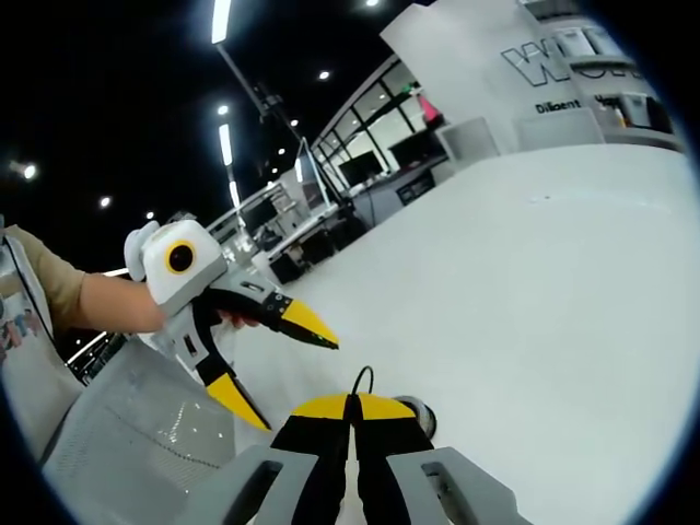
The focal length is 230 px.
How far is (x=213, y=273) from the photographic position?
0.565ft

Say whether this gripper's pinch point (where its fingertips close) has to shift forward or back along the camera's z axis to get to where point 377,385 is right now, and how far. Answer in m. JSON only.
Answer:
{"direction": "forward", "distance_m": 0.065}

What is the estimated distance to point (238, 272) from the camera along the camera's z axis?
0.193 meters

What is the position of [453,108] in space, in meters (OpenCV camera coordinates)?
(0.887, -1.493, 1.500)

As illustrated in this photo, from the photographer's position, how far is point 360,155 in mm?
2152

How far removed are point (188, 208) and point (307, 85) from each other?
2790 mm

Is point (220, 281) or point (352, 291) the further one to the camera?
point (352, 291)

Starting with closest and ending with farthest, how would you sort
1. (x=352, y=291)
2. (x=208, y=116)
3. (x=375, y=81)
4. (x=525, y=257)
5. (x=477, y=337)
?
1. (x=477, y=337)
2. (x=525, y=257)
3. (x=352, y=291)
4. (x=208, y=116)
5. (x=375, y=81)

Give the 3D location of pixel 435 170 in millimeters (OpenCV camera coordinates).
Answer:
(692, -898, 1697)

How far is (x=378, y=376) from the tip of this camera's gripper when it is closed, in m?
0.081

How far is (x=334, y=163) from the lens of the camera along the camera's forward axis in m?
3.825

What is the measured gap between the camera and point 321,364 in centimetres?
25.6

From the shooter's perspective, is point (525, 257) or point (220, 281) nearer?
point (220, 281)

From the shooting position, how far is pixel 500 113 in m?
1.254

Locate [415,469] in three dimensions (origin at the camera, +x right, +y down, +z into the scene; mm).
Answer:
(16, 51, 44)

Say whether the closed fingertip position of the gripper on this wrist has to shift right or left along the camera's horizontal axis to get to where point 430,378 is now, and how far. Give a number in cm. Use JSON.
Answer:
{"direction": "right", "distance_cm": 5.8}

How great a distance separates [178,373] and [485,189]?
0.734 meters

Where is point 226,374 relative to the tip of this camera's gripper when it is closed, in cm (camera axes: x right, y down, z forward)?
(-9.1, 0.6, 0.8)

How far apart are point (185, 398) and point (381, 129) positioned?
3.495 metres

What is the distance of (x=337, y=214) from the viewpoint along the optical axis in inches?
30.15

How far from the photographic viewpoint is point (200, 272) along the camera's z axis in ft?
0.512

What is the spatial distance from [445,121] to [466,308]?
2.121m

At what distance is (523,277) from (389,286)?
0.187m

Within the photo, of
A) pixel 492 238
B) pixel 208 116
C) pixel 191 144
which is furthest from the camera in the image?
pixel 191 144

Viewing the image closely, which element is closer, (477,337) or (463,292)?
(477,337)

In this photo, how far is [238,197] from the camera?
3967 mm

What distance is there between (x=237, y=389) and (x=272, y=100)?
2.808 ft
